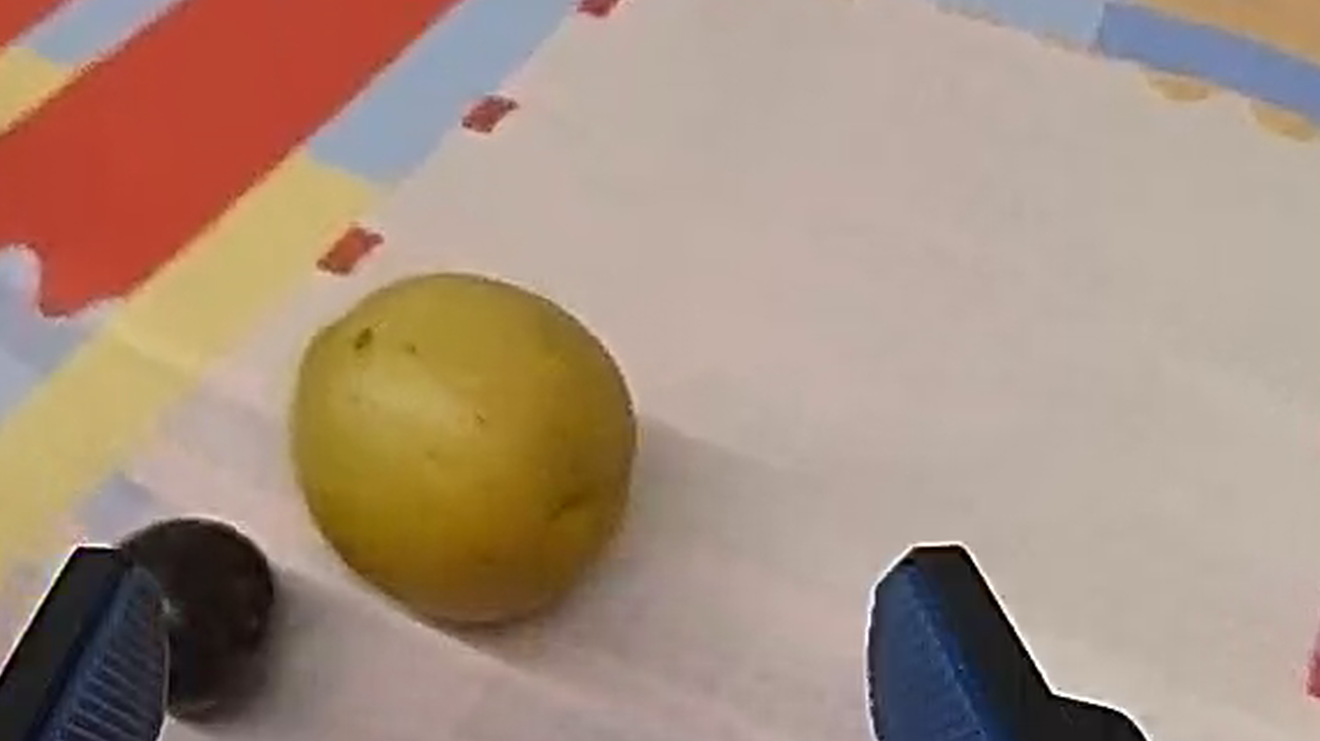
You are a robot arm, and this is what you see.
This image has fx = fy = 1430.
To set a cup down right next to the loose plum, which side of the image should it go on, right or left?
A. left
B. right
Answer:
A.
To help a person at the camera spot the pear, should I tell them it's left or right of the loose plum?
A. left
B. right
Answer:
B.
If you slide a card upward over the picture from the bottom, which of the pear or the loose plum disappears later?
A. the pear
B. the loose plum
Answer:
A.
